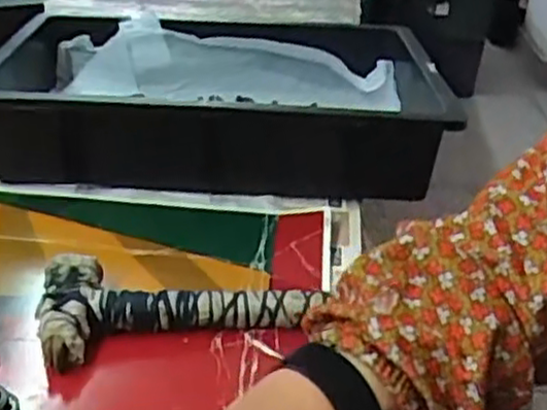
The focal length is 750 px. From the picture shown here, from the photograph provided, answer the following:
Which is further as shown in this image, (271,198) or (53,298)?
(271,198)

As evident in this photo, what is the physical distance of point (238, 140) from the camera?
65.6 cm

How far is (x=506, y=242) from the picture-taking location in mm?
378

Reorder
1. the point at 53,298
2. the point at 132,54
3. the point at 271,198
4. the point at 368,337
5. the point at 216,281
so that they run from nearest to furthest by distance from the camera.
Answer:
the point at 368,337 < the point at 53,298 < the point at 216,281 < the point at 271,198 < the point at 132,54

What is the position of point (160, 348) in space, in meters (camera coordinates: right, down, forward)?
(-0.079, 0.101, 0.520)

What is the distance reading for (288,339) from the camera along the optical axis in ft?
1.754

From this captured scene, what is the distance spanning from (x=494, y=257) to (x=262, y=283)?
0.257 metres

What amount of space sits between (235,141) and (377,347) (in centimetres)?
33.6

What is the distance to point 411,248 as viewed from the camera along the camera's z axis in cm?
38.0

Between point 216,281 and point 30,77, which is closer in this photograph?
point 216,281

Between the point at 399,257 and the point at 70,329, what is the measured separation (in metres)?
0.231

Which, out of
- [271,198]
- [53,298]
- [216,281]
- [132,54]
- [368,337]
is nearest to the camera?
[368,337]

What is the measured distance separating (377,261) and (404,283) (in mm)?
18

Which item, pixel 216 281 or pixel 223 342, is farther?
pixel 216 281

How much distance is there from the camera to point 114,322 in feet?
1.694

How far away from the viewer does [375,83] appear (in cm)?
84.6

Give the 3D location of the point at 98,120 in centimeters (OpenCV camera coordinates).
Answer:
(-15.0, -7.3, 63.8)

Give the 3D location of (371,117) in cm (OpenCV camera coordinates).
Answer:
(8.0, -7.1, 62.6)

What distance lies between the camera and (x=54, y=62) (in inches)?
32.49

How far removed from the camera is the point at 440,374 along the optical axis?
0.359m

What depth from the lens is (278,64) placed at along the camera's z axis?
84.4cm

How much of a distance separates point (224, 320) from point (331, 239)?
0.144m

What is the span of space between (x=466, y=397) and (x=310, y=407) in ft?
0.244
